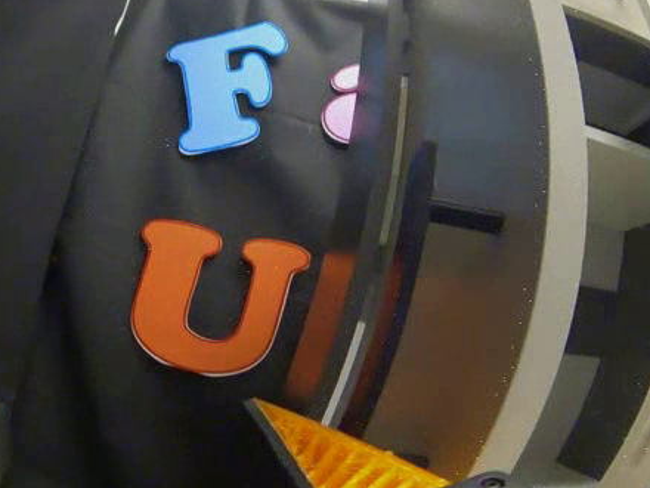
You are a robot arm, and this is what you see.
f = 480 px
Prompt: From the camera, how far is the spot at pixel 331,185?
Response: 94.9 cm

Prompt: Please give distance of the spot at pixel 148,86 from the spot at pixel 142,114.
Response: 8.9 cm

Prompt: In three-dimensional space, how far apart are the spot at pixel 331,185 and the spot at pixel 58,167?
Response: 53.5 cm

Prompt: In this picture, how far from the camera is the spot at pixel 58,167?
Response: 74.4 cm

